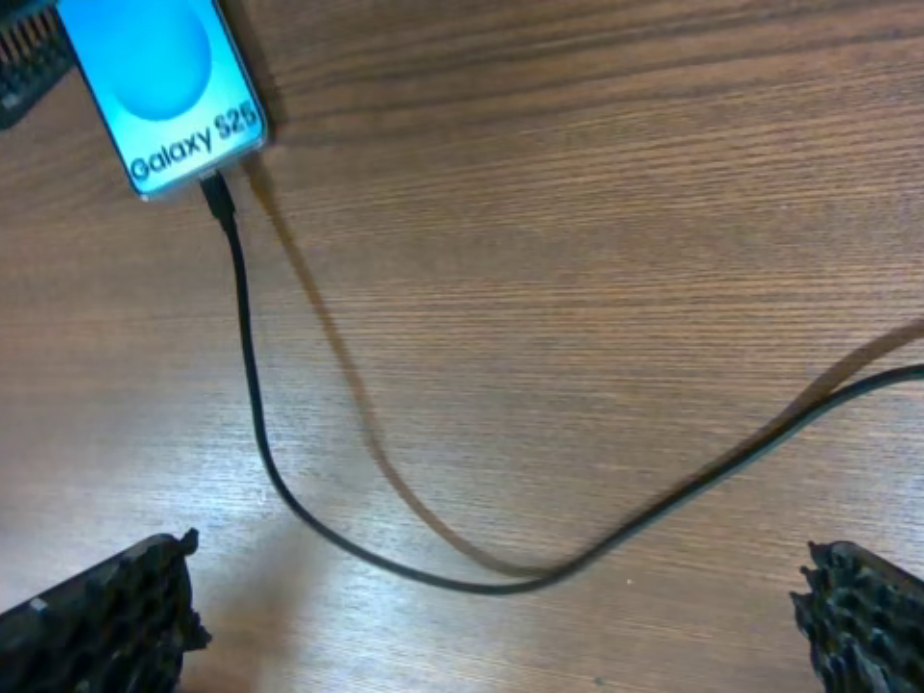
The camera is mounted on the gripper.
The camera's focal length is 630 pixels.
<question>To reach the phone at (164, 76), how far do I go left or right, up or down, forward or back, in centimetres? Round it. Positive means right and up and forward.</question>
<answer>[-14, 7, 21]</answer>
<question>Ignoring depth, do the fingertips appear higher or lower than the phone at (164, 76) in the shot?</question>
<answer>lower</answer>
